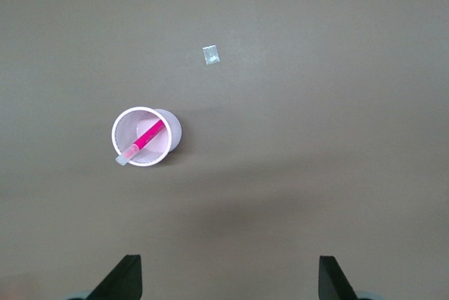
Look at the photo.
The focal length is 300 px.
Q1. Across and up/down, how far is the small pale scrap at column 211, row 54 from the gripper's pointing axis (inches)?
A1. Left by 2.3 in and up by 7.7 in

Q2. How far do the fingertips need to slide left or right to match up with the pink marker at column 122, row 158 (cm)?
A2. Left by 18.2 cm

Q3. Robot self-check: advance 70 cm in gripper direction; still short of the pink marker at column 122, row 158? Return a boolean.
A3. False

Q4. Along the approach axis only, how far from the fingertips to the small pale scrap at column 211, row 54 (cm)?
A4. 38.4 cm

